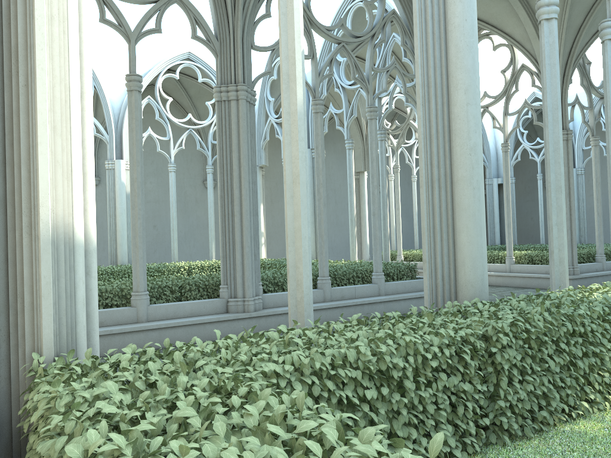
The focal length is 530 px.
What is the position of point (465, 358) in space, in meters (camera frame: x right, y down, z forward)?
(1.02, 0.83, 3.38)

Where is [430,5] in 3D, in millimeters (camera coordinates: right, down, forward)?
(1123, -2007, 4754)

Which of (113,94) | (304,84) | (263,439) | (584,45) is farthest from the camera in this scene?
(113,94)

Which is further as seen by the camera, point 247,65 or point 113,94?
point 113,94

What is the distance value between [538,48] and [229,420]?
14.2m

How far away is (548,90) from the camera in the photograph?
19.0 feet

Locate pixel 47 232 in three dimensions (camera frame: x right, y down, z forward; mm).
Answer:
(-1368, 21, 2805)

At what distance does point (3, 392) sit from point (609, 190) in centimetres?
667

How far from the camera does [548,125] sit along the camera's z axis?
227 inches

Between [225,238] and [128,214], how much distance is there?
8.45 meters

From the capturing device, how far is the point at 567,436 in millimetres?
3660

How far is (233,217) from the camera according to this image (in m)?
8.61

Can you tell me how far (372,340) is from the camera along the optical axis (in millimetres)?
3058

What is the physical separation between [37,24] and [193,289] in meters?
6.24

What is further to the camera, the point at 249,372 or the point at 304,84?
the point at 304,84

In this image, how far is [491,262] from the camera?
53.2ft

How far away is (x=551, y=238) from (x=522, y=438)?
2.75 metres

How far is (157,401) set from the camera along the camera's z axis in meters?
2.09

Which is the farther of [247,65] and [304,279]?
[247,65]

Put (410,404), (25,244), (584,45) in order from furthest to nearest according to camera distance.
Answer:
1. (584,45)
2. (410,404)
3. (25,244)

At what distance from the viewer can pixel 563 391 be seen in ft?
12.7

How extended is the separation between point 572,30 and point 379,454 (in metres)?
14.4

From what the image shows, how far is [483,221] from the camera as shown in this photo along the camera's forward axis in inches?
183
